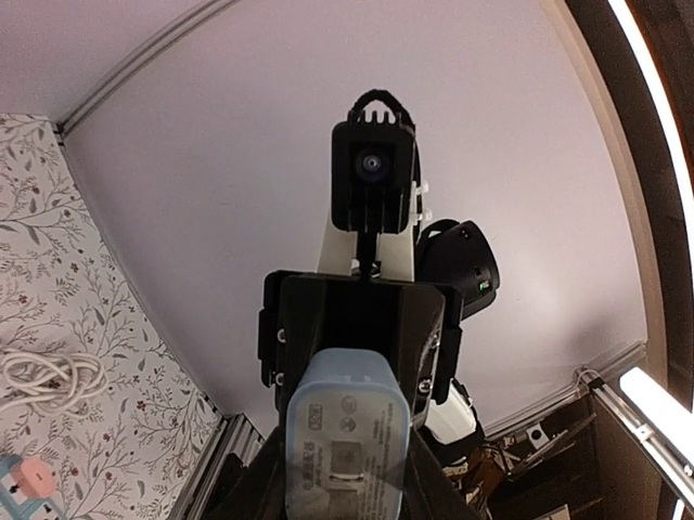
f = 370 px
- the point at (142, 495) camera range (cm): 40.1
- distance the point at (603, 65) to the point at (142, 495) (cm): 244.2
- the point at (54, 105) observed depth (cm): 52.2
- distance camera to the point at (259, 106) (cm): 59.7
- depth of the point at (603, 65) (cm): 148.6
